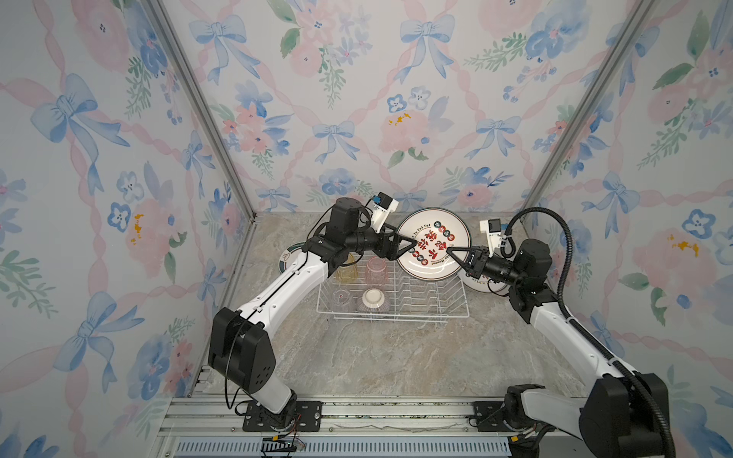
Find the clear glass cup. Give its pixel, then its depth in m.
(341, 296), 0.861 m
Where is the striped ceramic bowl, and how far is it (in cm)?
(373, 298), 89.3 cm
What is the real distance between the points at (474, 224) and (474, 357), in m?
0.56
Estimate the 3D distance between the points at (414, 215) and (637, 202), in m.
0.57
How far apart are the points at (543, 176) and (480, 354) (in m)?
0.71
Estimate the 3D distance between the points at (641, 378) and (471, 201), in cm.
88.2
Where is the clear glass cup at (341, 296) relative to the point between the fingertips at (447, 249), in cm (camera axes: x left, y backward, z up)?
29.3, -10.8, -14.4
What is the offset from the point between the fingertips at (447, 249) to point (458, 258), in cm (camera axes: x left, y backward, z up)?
-2.4, 1.5, -2.1
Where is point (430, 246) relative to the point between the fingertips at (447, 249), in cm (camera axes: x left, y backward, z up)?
4.5, 0.3, 0.8
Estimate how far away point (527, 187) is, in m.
1.16
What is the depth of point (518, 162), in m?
1.07
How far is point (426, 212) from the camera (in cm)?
71.5
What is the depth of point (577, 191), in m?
0.96
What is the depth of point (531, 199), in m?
1.18
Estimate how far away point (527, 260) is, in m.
0.61
